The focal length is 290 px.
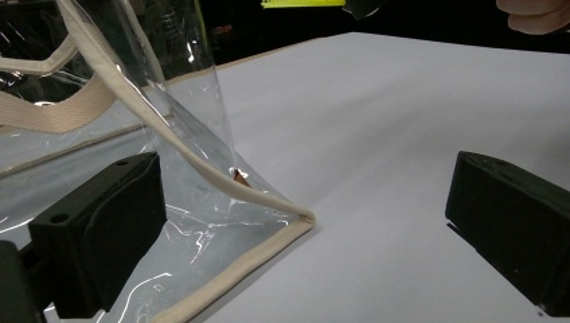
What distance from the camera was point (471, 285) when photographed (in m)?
0.152

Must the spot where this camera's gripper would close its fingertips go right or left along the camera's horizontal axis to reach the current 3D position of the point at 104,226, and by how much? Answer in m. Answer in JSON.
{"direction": "left", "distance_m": 0.050}

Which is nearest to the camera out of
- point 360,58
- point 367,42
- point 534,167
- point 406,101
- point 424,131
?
point 534,167

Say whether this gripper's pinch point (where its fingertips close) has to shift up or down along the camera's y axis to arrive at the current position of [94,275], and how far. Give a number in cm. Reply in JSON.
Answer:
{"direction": "down", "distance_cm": 2.2}

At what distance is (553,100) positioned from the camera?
33.2cm

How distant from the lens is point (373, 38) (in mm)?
638

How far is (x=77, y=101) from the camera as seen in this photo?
18.7 centimetres

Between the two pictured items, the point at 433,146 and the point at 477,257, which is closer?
the point at 477,257

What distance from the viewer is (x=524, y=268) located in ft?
0.224

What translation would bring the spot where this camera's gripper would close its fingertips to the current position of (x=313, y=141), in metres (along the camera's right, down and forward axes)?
(0.018, -0.021, 0.172)

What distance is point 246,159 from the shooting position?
0.868 feet

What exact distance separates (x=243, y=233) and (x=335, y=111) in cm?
20.0

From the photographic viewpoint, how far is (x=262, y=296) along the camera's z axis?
15.4cm

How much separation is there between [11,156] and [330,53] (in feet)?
1.597

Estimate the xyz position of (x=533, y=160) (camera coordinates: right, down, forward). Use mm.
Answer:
(204, -1, 239)

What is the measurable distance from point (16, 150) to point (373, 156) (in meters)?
0.359

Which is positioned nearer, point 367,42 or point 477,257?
point 477,257

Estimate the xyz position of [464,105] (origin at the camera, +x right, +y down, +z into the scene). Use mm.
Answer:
(206, -64, 333)

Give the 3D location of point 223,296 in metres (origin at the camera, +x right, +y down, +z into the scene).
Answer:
(-0.033, 0.072, 0.155)

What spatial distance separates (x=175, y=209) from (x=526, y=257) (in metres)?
0.200

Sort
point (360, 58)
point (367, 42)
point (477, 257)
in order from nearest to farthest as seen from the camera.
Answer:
1. point (477, 257)
2. point (360, 58)
3. point (367, 42)

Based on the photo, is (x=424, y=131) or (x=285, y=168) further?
(x=424, y=131)

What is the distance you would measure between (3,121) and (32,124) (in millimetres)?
14

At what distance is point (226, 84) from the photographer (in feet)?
1.424

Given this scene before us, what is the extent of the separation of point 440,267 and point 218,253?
5.08 inches

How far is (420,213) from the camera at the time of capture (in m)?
0.198

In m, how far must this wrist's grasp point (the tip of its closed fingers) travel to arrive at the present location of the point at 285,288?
0.081
